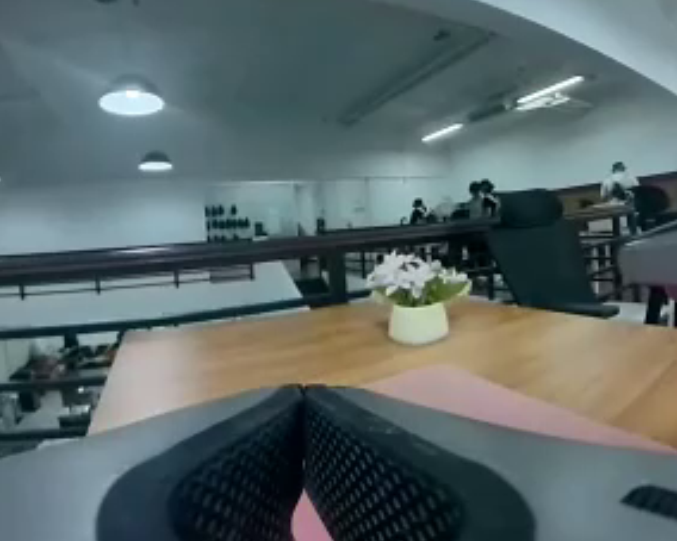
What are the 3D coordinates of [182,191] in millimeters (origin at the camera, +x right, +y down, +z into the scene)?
(-2489, -1217, 5313)

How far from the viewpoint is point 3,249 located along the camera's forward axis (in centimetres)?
409.6

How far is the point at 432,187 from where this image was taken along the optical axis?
21.080ft

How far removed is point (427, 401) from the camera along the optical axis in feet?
1.639

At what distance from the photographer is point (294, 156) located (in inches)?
222.13

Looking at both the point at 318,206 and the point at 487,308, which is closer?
the point at 487,308

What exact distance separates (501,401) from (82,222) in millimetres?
5895

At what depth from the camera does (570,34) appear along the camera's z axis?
6.468 ft

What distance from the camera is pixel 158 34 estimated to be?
9.039 ft

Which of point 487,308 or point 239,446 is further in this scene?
point 487,308

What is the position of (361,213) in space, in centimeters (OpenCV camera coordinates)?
(41.6, -102.1, 643.1)

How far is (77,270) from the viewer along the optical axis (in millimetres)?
956

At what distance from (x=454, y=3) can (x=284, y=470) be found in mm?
2176

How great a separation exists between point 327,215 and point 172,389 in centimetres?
582.3

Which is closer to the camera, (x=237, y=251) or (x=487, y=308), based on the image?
(x=487, y=308)

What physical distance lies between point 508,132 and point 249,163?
4.631 metres

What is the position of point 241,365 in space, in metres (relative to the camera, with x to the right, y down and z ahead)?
(-0.182, 0.187, 0.681)

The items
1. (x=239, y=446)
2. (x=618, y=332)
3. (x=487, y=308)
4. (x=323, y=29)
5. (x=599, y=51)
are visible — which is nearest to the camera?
(x=239, y=446)

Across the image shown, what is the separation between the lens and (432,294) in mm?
770

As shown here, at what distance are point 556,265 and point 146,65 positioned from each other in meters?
4.116

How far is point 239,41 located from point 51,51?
1964 mm

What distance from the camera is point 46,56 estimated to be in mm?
2513

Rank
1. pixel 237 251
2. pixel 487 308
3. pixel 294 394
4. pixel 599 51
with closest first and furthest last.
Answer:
1. pixel 294 394
2. pixel 487 308
3. pixel 237 251
4. pixel 599 51
